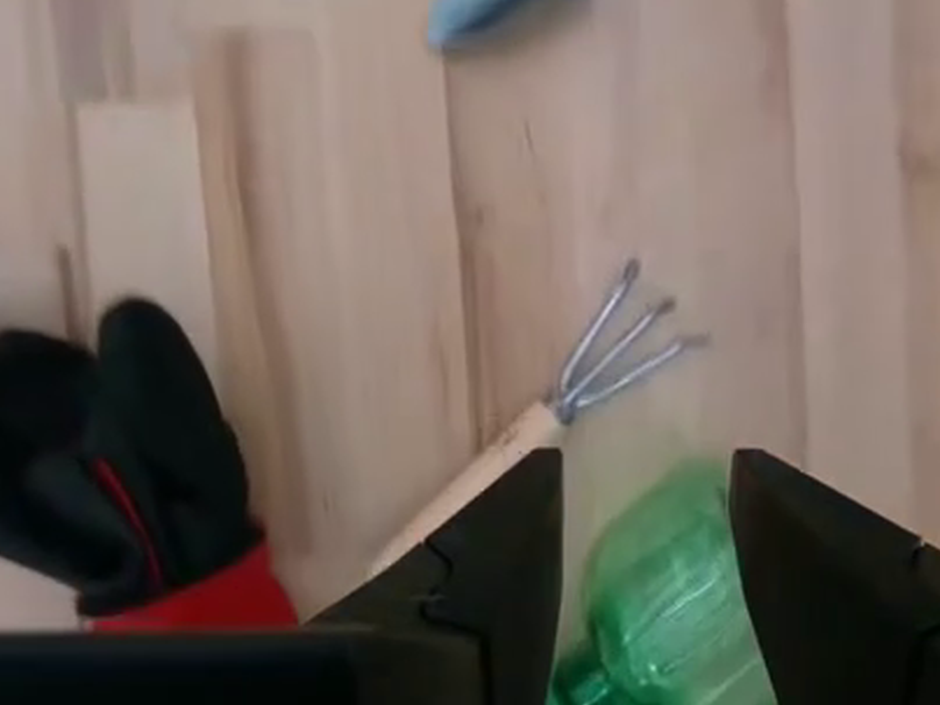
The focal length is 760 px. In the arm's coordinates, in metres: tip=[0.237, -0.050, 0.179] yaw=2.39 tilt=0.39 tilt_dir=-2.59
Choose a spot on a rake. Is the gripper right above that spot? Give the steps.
Rake: pixel (601, 364)
Going straight down, the gripper lands at: (561, 419)
Error right in the image ≈ 0.017 m
Error up in the image ≈ 0.021 m
Image right, in the arm's axes = (cos(yaw), sin(yaw)) = (cos(2.39), sin(2.39)) = (-0.731, 0.683)
Image up, in the arm's axes = (-sin(yaw), cos(yaw)) = (-0.683, -0.731)
Move = error right * image right + error up * image up = 0.017 * (-0.731, 0.683) + 0.021 * (-0.683, -0.731) = (-0.027, -0.004) m
Goal = tip + move = (0.237, -0.050) + (-0.027, -0.004) = (0.210, -0.054) m
Length of the move = sqrt((-0.027)^2 + (-0.004)^2) = 0.027 m
Lined up (within 0.02 m)? 0.027 >= 0.02, so no
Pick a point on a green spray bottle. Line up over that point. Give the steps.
Green spray bottle: pixel (668, 617)
Going straight down, the gripper lands at: (561, 419)
Error right in the image ≈ 0.030 m
Error up in the image ≈ -0.060 m
Image right, in the arm's axes = (cos(yaw), sin(yaw)) = (cos(2.39), sin(2.39)) = (-0.731, 0.683)
Image up, in the arm's axes = (-sin(yaw), cos(yaw)) = (-0.683, -0.731)
Move = error right * image right + error up * image up = 0.030 * (-0.731, 0.683) + (-0.060) * (-0.683, -0.731) = (0.019, 0.064) m
Goal = tip + move = (0.237, -0.050) + (0.019, 0.064) = (0.256, 0.014) m
Length of the move = sqrt(0.019^2 + 0.064^2) = 0.067 m
Lined up to begin with (within 0.02 m)? 0.067 >= 0.02, so no
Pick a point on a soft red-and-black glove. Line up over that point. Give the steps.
Soft red-and-black glove: pixel (45, 457)
Going straight down, the gripper lands at: (561, 419)
Error right in the image ≈ -0.164 m
Error up in the image ≈ -0.008 m
Image right, in the arm's axes = (cos(yaw), sin(yaw)) = (cos(2.39), sin(2.39)) = (-0.731, 0.683)
Image up, in the arm's axes = (-sin(yaw), cos(yaw)) = (-0.683, -0.731)
Move = error right * image right + error up * image up = -0.164 * (-0.731, 0.683) + (-0.008) * (-0.683, -0.731) = (0.125, -0.106) m
Goal = tip + move = (0.237, -0.050) + (0.125, -0.106) = (0.362, -0.156) m
Length of the move = sqrt(0.125^2 + (-0.106)^2) = 0.164 m
Lined up to begin with (within 0.02 m)? 0.164 >= 0.02, so no
